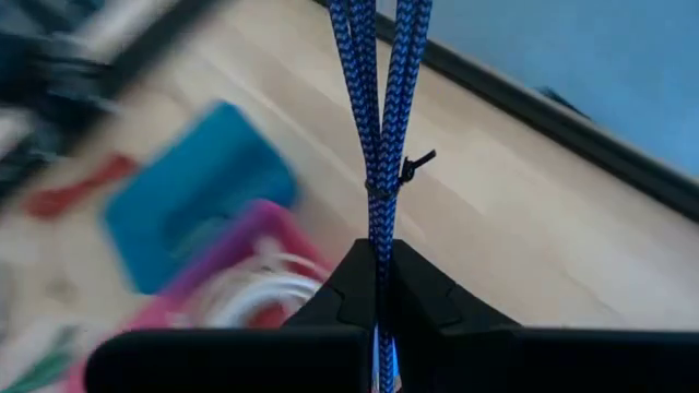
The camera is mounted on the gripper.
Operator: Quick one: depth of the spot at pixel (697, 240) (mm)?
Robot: About 281 mm
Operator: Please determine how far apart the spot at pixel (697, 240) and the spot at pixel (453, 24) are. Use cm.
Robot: About 31.5 cm
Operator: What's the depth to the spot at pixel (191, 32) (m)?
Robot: About 0.544 m
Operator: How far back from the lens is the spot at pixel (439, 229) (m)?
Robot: About 0.339 m
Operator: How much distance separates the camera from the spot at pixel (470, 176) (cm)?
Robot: About 34.9 cm
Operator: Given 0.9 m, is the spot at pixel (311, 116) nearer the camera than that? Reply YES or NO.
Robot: YES
